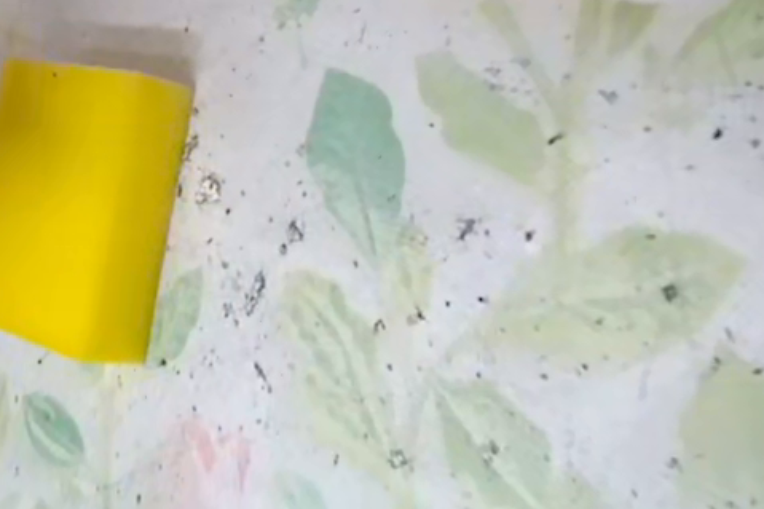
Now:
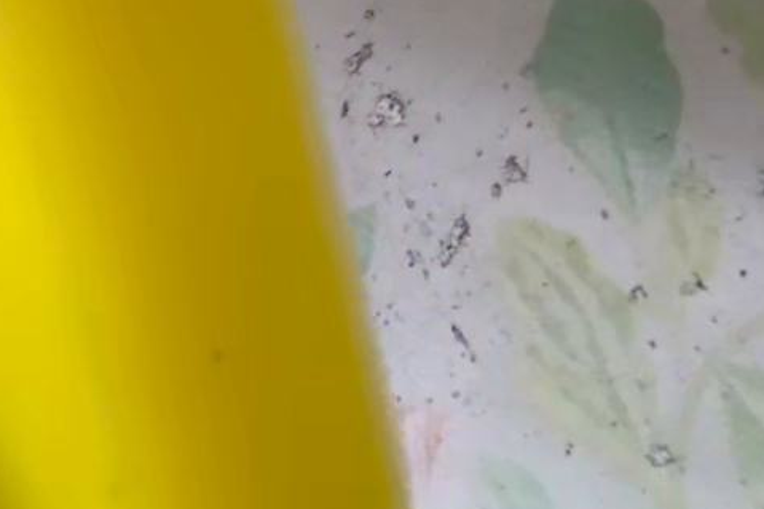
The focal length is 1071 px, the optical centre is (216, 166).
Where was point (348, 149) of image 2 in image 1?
[181, 223]
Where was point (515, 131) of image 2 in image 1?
[295, 200]
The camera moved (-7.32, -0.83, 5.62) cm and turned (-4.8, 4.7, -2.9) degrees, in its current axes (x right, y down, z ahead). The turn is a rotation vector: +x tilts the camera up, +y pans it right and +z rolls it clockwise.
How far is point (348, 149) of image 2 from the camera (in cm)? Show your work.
Match in image 1: (181, 223)
Lens distortion: small
Corrected for the turn = (181, 223) rotated by (4.8, -4.7, 2.9) degrees = (92, 129)
Shift in x = 92 - 348 = -256 px
Pixels from centre = 92 - 216 = -124 px
Depth = (focal length * move right - pixels from centre * move ahead) / shift = (1071 * (-7.32) - (-124) * 5.62) / (-256) = (-7839.72 - (-696.88)) / (-256) = -7142.84 / (-256) = 27.9 cm
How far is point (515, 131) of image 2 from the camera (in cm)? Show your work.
Match in image 1: (295, 200)
Lens distortion: small
Corrected for the turn = (295, 200) rotated by (4.8, -4.7, 2.9) degrees = (207, 112)
Shift in x = 207 - 515 = -308 px
Pixels from centre = 207 - 216 = -9 px
Depth = (focal length * move right - pixels from centre * move ahead) / shift = (1071 * (-7.32) - (-9) * 5.62) / (-308) = (-7839.72 - (-50.58)) / (-308) = -7789.14 / (-308) = 25.3 cm
